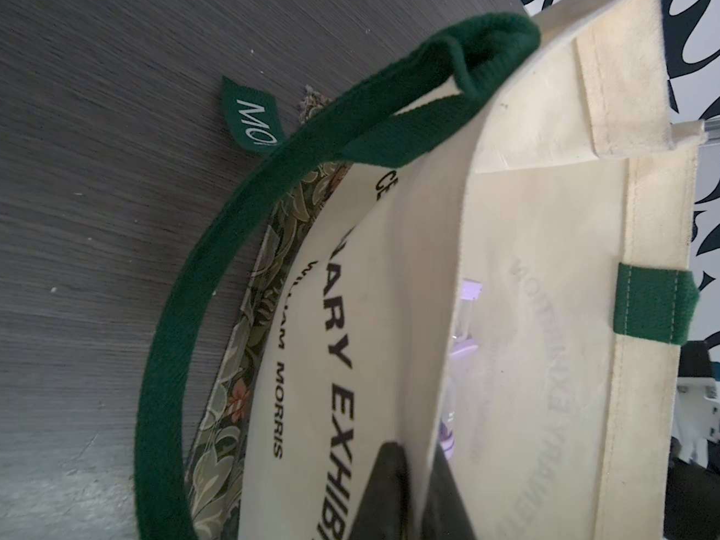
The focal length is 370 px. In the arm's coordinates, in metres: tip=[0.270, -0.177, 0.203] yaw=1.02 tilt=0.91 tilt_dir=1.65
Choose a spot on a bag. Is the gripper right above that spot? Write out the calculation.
Bag: at (539, 203)
Going straight down, the gripper lands at: (336, 436)
Error right in the image ≈ 0.162 m
Error up in the image ≈ 0.086 m
Image right, in the arm's axes = (cos(yaw), sin(yaw)) = (cos(1.02), sin(1.02)) = (0.523, 0.852)
Image up, in the arm's axes = (-sin(yaw), cos(yaw)) = (-0.852, 0.523)
Move = error right × image right + error up × image up = 0.162 × (0.523, 0.852) + 0.086 × (-0.852, 0.523) = (0.011, 0.183) m
Target = tip + move = (0.270, -0.177) + (0.011, 0.183) = (0.281, 0.006) m
Distance to move = √(0.011² + 0.183²) = 0.183 m
Lined up (within 0.02 m)? 0.183 ≥ 0.02, so no
